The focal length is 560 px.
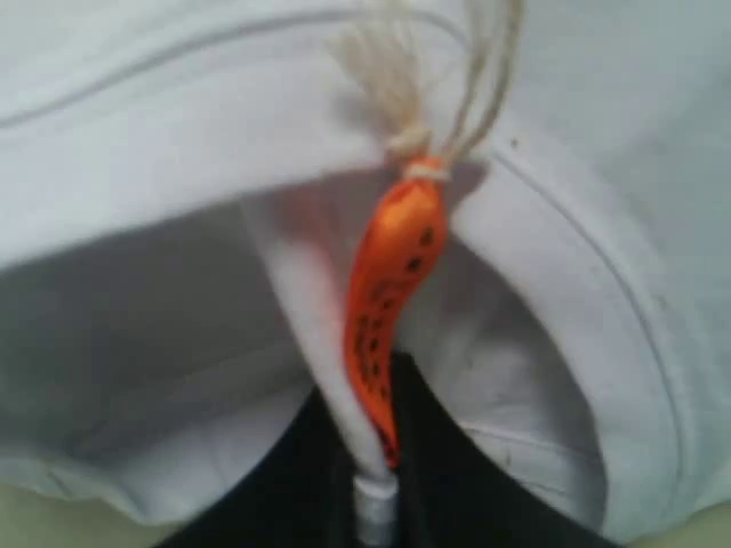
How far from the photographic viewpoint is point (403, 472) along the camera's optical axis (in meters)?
0.076

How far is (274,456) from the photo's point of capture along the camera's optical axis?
80 mm

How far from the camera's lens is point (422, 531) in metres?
0.060

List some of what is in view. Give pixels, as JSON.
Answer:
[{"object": "orange neck tag", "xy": [388, 298]}, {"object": "collar", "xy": [571, 251]}]

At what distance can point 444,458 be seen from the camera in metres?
0.077

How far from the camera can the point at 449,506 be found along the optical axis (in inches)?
2.58

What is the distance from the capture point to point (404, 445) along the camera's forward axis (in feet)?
0.266

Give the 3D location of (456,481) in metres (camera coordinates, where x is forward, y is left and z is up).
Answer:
(0.072, -0.012, -0.029)

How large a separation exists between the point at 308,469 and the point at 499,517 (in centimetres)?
2.6

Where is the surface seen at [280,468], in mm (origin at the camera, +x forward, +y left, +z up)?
(76, 11, -29)

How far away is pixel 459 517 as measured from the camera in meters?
0.063

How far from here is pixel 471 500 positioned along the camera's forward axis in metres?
0.067
